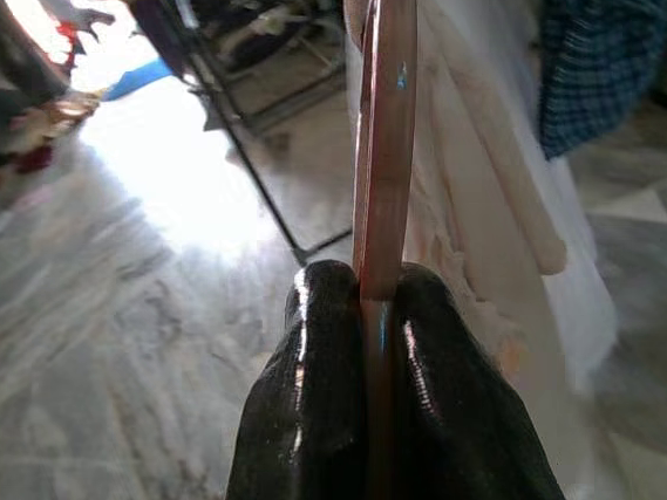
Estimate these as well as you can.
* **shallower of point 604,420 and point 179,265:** point 604,420
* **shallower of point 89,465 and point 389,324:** point 389,324
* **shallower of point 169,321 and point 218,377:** point 218,377
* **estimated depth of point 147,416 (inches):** 40.2
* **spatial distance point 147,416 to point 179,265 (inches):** 17.1
